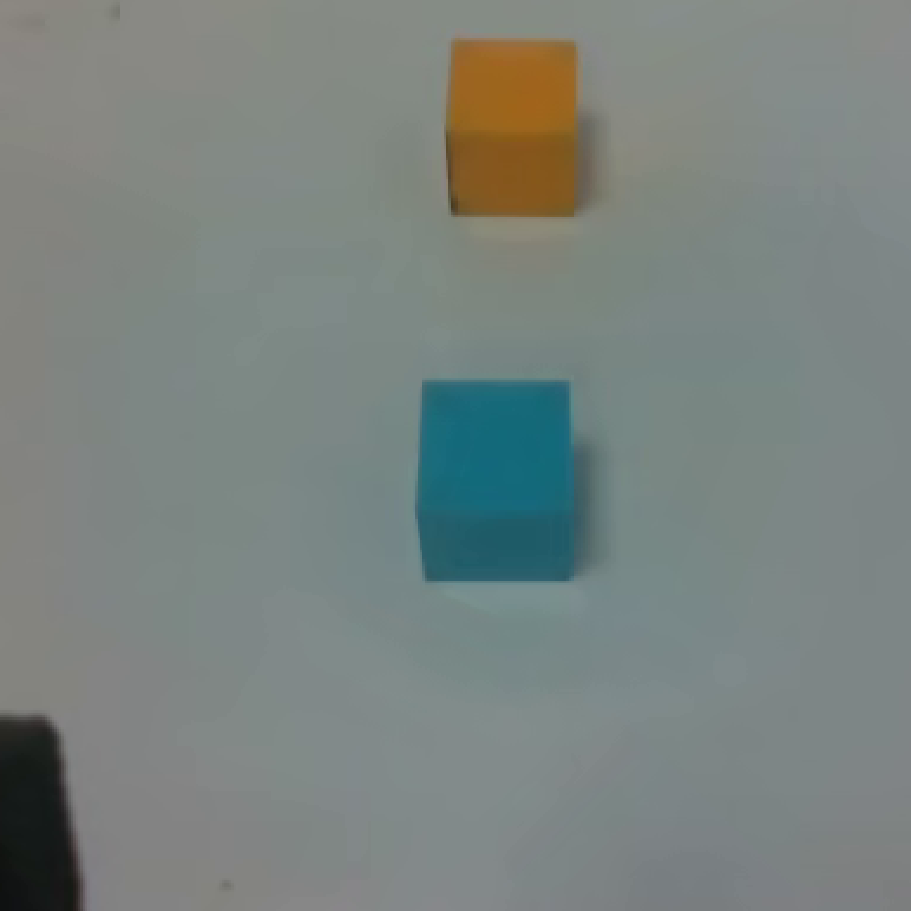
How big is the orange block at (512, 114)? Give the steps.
Physical size ≈ 5.6 cm
Endpoints: (512, 41), (512, 213)
Size in the image = 213 − 41 = 172 px
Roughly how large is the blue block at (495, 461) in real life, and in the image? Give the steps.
Physical size ≈ 5.5 cm
Endpoints: (495, 383), (495, 579)
Size in the image = 579 − 383 = 196 px
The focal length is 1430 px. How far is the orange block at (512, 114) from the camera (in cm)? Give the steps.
Depth = focal length × physical size / size in the image = 1430 × 5.6 / 172 = 46.6 cm
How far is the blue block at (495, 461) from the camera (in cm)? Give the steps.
Depth = focal length × physical size / size in the image = 1430 × 5.5 / 196 = 40.1 cm
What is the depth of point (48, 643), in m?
0.40
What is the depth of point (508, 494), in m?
0.37
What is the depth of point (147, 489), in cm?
42.4
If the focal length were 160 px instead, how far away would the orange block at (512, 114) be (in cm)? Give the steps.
Depth = focal length × physical size / size in the image = 160 × 5.6 / 172 = 5.2 cm
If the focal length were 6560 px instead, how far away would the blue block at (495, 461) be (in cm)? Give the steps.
Depth = focal length × physical size / size in the image = 6560 × 5.5 / 196 = 184.1 cm
